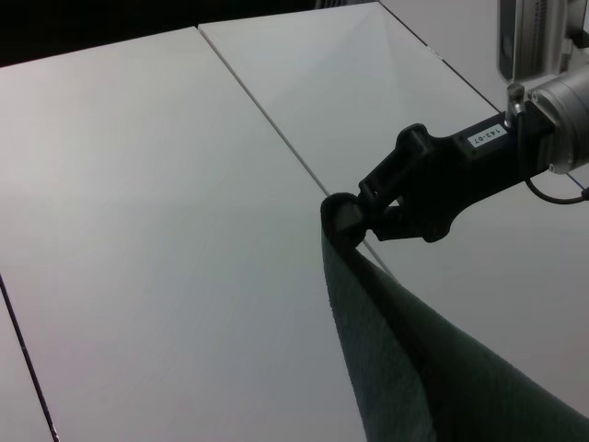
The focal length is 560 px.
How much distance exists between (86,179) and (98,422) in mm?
287

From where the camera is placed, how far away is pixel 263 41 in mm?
906

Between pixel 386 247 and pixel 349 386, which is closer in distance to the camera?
pixel 349 386

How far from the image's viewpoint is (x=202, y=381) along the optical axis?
20.80 inches

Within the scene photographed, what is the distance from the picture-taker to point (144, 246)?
24.07 inches

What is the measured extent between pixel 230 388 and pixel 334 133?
0.397 m

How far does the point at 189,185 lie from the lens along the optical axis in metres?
0.677

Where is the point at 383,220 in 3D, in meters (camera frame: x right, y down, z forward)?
(0.074, -0.003, 0.437)

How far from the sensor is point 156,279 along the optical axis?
1.930ft

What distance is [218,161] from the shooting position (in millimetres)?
709

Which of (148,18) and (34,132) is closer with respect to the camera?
(34,132)

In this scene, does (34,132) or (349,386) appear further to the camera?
(34,132)

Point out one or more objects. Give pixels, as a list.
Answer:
- towel [414,378]

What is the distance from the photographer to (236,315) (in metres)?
0.575

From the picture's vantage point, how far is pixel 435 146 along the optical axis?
0.395 m

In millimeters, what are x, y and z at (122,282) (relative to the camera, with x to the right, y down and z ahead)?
(-171, 60, 581)

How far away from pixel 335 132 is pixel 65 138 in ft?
1.156

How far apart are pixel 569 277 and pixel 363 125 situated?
0.333 m
